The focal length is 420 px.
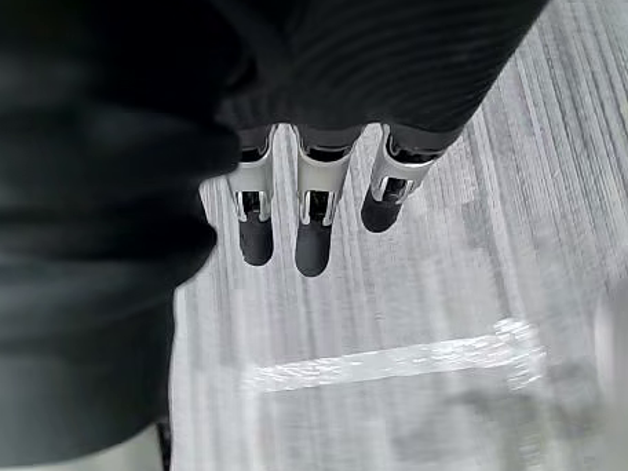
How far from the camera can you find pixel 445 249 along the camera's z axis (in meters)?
0.563

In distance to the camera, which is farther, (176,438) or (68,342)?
(176,438)

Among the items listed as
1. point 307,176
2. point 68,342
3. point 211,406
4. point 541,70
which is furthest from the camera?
point 211,406

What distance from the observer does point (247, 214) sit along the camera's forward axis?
0.478ft

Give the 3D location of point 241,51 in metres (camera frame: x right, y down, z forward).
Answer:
(-0.010, -0.024, 0.058)

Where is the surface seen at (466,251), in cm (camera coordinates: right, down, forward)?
(19.5, 2.2, 55.2)

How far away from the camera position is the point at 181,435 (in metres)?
0.665

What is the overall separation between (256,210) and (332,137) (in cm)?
4.7

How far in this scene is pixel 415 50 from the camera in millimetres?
71

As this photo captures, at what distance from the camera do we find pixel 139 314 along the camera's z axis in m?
0.052

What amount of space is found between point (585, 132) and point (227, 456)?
2.136ft

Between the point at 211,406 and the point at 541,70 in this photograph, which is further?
the point at 211,406

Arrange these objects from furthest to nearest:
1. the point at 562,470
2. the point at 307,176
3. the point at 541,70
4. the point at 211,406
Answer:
1. the point at 211,406
2. the point at 541,70
3. the point at 562,470
4. the point at 307,176

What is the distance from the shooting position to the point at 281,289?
2.136 feet

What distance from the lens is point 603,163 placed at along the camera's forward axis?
1.617 feet

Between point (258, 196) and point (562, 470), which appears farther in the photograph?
point (562, 470)

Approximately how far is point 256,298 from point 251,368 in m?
0.113

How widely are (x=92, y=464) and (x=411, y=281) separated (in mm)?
549

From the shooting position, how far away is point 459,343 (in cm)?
52.8

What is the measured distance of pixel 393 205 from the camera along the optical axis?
0.163 m

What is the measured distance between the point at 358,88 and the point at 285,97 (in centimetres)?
1.3

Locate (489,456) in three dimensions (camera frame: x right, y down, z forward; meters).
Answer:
(0.209, 0.263, 0.482)

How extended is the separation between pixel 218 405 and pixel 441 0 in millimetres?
687
